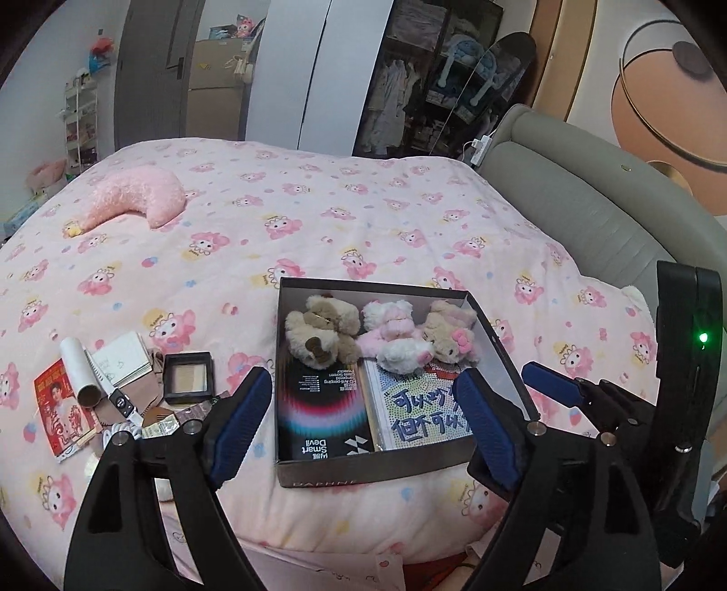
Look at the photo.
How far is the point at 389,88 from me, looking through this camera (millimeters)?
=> Somewhere near 1507 mm.
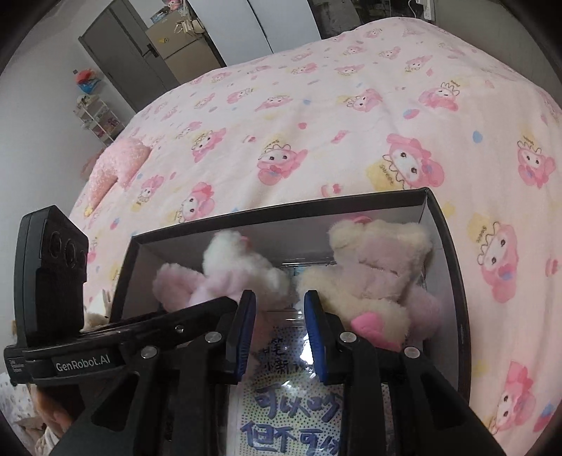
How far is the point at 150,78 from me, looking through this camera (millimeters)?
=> Somewhere near 1612 mm.
